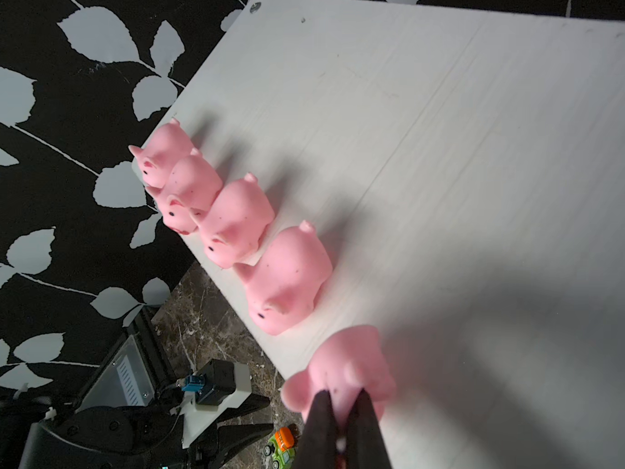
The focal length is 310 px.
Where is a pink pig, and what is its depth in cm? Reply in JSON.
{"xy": [282, 282], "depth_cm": 12.7}
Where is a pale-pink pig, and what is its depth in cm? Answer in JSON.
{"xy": [185, 197], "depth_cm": 18.6}
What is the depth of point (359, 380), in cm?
8.8
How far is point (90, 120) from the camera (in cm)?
54.1
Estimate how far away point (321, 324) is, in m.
0.139
